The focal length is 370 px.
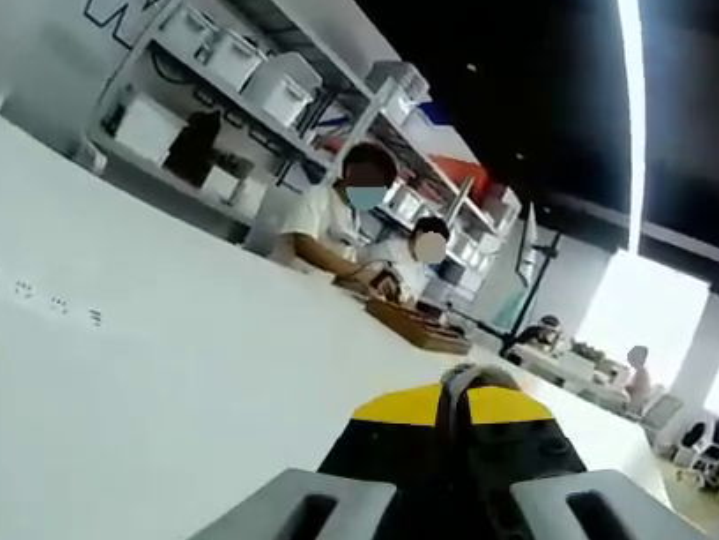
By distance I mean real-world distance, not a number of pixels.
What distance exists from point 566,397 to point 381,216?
2462mm

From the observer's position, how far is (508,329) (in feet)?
6.27

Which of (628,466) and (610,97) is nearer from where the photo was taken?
(628,466)

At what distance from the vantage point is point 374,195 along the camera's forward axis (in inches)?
66.01

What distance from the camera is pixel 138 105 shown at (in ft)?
5.39

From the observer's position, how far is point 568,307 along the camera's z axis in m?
4.76

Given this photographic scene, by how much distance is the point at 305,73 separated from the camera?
1992 millimetres

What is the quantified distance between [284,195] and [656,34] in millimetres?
2490

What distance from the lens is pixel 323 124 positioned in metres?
2.93

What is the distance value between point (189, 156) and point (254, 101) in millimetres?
539

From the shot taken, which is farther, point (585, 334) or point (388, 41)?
point (585, 334)

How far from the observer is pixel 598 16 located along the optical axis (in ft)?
5.22

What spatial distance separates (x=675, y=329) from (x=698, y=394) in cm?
112.5

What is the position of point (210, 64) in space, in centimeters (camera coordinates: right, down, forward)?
(-84.1, -100.9, 163.4)

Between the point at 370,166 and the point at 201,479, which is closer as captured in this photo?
the point at 201,479

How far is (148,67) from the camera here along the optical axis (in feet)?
6.22

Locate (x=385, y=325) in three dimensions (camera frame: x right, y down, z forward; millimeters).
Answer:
(75, 172, 1153)

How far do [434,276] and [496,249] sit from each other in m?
0.95

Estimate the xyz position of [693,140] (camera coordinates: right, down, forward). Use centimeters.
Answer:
(275.9, -102.6, 204.6)

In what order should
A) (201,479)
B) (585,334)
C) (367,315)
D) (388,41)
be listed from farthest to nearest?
(585,334)
(388,41)
(367,315)
(201,479)

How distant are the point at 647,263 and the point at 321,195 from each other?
518.5 cm

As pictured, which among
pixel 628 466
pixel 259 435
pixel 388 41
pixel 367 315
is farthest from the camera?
pixel 388 41

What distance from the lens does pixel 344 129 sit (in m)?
2.92
